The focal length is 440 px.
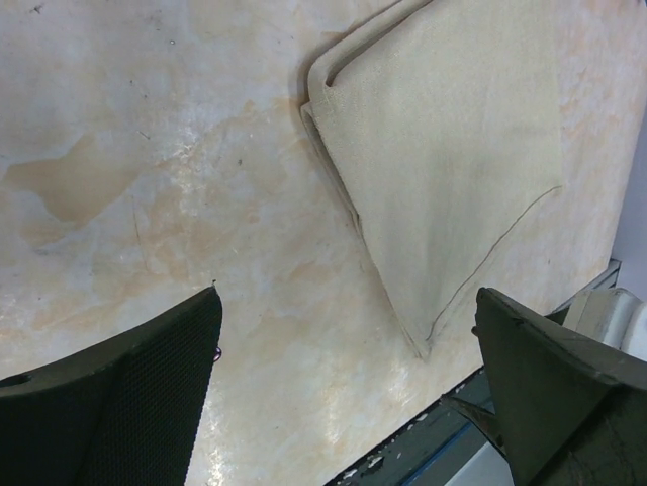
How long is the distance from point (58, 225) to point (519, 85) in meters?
0.36

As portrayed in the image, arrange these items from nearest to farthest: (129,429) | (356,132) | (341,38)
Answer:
1. (129,429)
2. (341,38)
3. (356,132)

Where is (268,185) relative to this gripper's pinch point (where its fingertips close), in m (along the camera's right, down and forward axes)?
(-0.036, -0.048, 0.074)

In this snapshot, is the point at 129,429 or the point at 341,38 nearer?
the point at 129,429

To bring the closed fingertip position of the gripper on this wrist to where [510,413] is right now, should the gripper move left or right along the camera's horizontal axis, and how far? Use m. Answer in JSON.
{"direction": "right", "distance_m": 0.041}

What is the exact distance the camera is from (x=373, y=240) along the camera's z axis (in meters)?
0.29

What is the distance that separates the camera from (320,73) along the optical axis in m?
0.23

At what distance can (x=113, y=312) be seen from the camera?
0.19 metres

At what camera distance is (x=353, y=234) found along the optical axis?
0.901 ft

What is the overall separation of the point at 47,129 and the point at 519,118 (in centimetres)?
35.8

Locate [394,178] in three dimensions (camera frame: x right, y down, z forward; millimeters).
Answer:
(47, -42, 287)

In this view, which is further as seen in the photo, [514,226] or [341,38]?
[514,226]

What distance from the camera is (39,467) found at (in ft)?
0.21

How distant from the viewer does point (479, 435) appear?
1.623 feet

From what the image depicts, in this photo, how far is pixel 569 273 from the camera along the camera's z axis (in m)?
0.59

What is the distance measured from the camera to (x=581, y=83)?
454 millimetres

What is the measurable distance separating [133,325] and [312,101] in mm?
138

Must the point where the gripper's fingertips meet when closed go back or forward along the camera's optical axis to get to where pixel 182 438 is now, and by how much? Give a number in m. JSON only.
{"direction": "back", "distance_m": 0.033}

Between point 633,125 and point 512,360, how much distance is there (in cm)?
68.4

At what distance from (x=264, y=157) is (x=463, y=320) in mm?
276

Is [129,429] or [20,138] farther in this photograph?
[20,138]

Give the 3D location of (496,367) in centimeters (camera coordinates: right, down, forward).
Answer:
(5.1, 3.6, 12.4)

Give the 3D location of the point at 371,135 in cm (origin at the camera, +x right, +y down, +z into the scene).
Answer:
(2.9, -6.5, 26.2)

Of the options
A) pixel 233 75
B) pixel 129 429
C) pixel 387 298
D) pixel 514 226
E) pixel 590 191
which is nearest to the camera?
pixel 129 429

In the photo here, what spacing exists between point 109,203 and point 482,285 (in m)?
0.34

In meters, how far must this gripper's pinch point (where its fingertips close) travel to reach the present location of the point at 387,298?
0.17

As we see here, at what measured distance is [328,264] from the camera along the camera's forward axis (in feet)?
0.88
